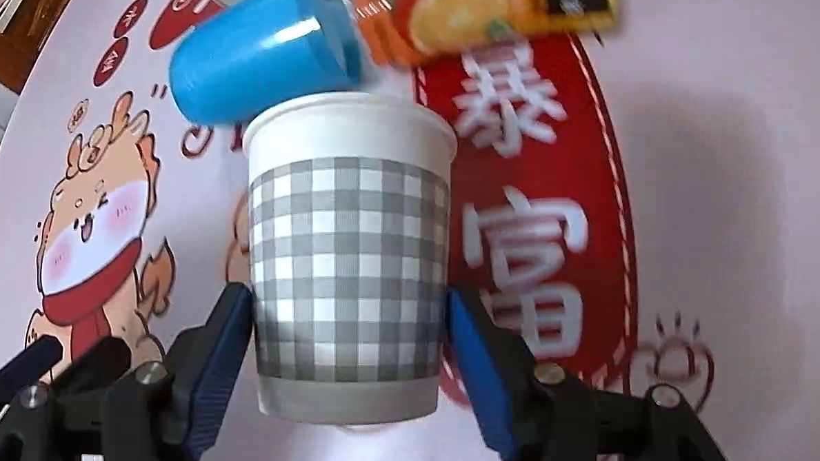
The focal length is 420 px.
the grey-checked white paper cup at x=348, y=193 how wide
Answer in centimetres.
5.4 cm
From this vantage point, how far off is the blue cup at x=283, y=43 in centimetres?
20.0 cm
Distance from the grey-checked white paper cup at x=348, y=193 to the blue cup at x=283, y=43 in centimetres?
12.4 cm
